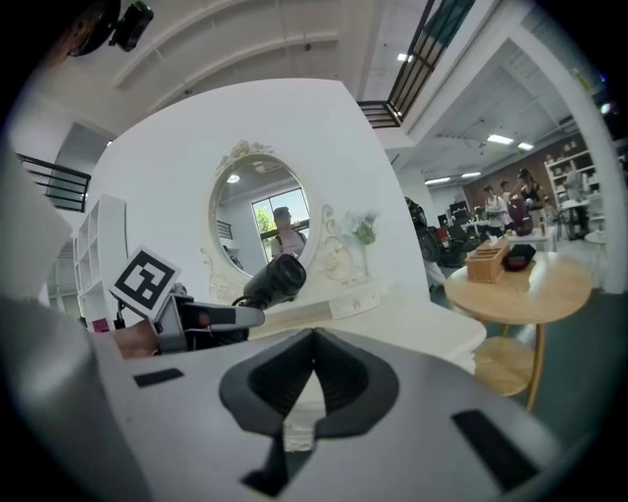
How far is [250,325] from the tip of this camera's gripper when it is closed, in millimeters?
112

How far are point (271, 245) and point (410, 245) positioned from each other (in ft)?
2.054

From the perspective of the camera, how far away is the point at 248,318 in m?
0.176

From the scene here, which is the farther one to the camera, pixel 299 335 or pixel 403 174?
pixel 403 174

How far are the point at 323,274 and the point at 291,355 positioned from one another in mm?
512

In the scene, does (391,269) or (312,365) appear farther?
(391,269)

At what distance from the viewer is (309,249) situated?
0.581 m

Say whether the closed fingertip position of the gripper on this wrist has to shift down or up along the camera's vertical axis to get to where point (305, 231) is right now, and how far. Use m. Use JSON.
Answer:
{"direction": "up", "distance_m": 0.137}

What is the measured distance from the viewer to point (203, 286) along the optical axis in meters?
0.592

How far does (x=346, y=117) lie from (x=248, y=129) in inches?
20.29

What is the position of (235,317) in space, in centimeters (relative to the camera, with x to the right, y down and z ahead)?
(-10.0, 8.1, 16.3)

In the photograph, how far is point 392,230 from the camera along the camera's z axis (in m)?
0.603

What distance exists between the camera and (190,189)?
0.590 m

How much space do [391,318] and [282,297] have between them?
334mm

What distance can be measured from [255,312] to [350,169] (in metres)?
0.663

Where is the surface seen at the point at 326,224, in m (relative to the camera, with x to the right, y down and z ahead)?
(0.043, -0.112, 0.586)

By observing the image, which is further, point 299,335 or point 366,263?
point 366,263

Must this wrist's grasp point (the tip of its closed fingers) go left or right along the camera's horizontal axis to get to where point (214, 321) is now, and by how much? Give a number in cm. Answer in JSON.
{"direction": "left", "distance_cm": 11.0}

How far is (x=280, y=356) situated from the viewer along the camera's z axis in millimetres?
67

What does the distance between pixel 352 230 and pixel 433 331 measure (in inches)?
14.86

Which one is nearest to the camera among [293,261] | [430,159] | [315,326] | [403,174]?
[293,261]

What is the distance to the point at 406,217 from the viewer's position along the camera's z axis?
0.613 meters

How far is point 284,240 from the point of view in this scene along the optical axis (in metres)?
0.627

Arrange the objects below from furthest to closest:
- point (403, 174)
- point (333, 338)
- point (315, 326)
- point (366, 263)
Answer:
point (403, 174)
point (366, 263)
point (315, 326)
point (333, 338)

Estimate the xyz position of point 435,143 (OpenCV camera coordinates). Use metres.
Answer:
(2.405, -2.183, 2.091)

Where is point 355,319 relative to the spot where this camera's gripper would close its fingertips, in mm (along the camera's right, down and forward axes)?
(136, 163, 338)

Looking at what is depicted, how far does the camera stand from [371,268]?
58.3 cm
